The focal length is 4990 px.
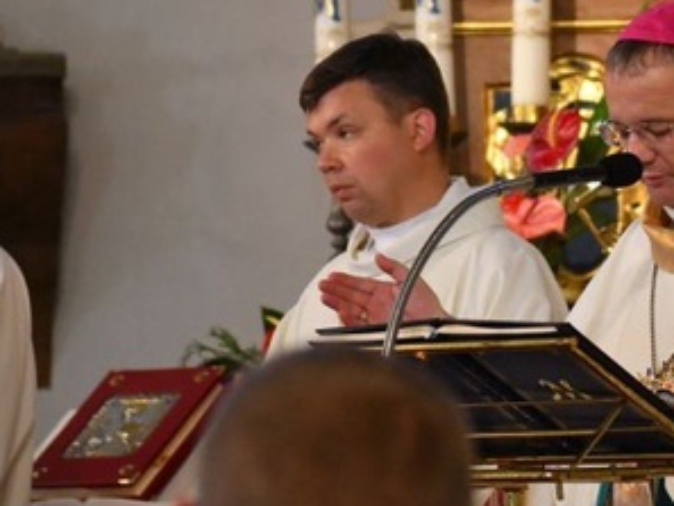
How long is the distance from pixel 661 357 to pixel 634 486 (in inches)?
16.8

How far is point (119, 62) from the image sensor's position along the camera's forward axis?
18.6 metres

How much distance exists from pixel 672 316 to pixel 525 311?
1.26ft

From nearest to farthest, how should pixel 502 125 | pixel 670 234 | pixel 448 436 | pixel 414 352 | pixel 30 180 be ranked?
pixel 448 436, pixel 414 352, pixel 670 234, pixel 502 125, pixel 30 180

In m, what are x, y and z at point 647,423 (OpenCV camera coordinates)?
(0.48, 0.26, 7.64)

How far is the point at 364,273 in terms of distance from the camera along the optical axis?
9.98m

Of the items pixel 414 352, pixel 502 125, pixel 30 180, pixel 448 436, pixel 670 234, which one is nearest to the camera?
pixel 448 436

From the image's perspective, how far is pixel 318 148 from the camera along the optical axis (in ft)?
32.5

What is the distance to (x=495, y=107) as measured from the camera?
1381 cm

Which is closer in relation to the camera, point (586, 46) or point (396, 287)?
point (396, 287)

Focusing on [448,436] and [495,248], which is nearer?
[448,436]

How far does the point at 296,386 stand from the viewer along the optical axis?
4220 millimetres

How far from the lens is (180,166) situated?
18.6 metres

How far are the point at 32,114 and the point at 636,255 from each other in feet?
28.2

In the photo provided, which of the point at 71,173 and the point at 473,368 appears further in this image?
the point at 71,173

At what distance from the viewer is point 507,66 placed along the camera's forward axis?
13.9 metres

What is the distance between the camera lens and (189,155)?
18.6 meters

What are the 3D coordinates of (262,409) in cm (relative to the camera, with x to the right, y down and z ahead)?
(-6, 13, 419)

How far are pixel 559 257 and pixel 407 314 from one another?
333 cm

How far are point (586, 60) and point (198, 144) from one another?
518cm

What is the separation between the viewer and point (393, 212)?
9857 mm

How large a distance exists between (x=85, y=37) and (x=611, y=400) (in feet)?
36.8

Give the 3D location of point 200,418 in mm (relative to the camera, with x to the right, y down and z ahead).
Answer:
(-334, 407, 12291)
